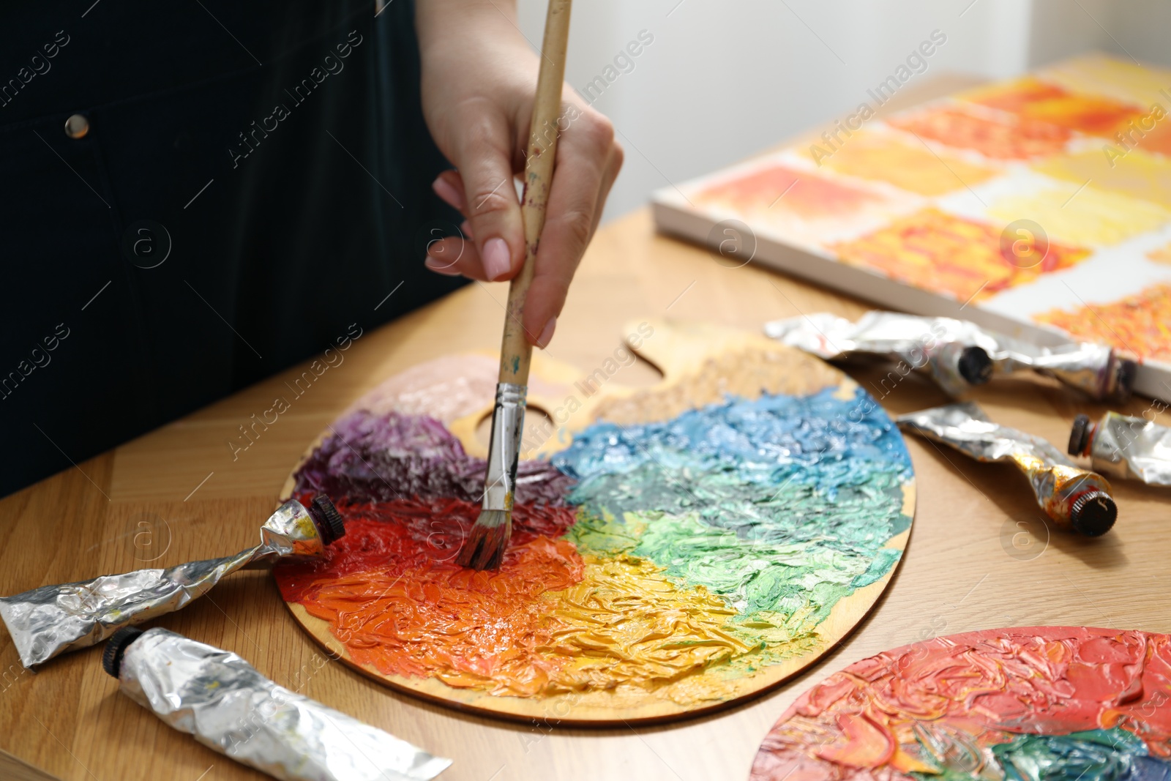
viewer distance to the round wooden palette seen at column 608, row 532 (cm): 65.9
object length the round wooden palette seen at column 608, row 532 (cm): 27.0
